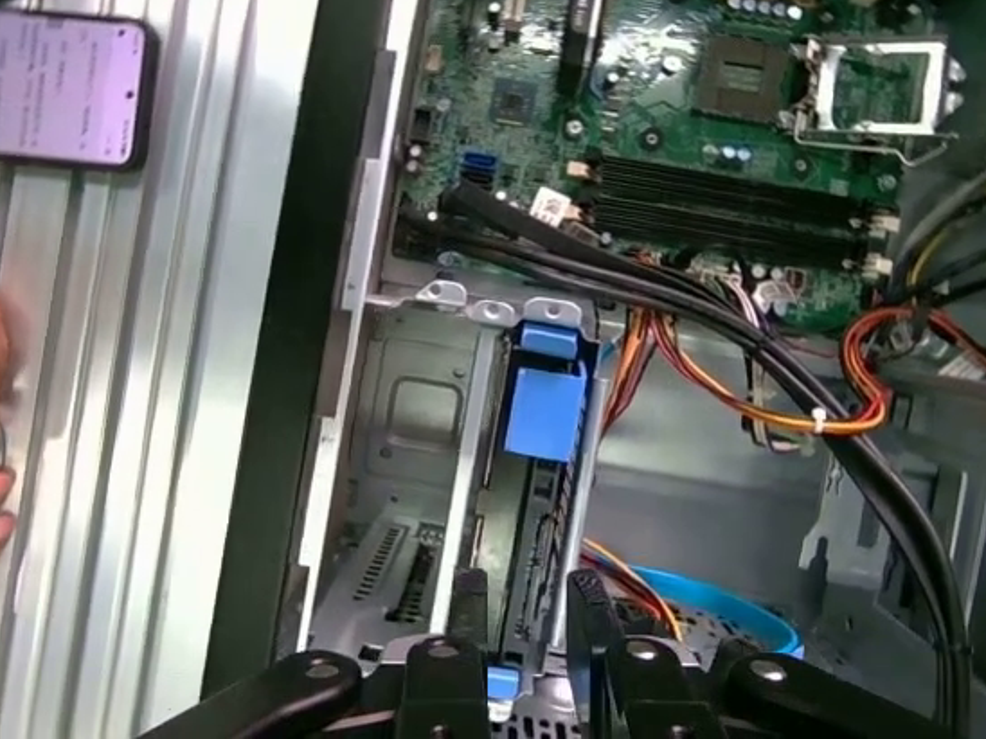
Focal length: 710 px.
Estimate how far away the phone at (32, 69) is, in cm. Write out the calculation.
True span: about 7.8 cm
Edges: (25, 161), (37, 11)
Span in the image = sqrt((37 - 25)^2 + (161 - 11)^2) = 150 px
Depth = focal length * true span / span in the image = 710 * 7.8 / 150 = 36.9 cm
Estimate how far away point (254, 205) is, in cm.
37.6
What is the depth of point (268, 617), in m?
0.201
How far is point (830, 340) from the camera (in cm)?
35.1
